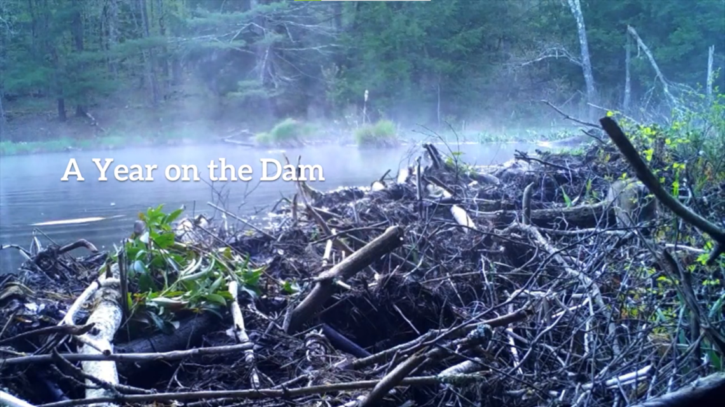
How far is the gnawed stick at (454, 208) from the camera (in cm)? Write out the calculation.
Opposite edges: (432, 176), (471, 228)
True span ≈ 38.2 cm
Span in pixels = √((471 − 432)² + (228 − 176)²) = 65 px
Focal length ≈ 640 px
Distance = focal length × true span ÷ span in pixels = 640 × 38.2 ÷ 65 = 376.1 cm
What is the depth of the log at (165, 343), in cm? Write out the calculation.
Opposite edges: (117, 362), (212, 326)
True span ≈ 39.2 cm
Span in pixels = √((212 − 117)² + (362 − 326)²) = 102 px
Distance = focal length × true span ÷ span in pixels = 640 × 39.2 ÷ 102 = 246.0 cm
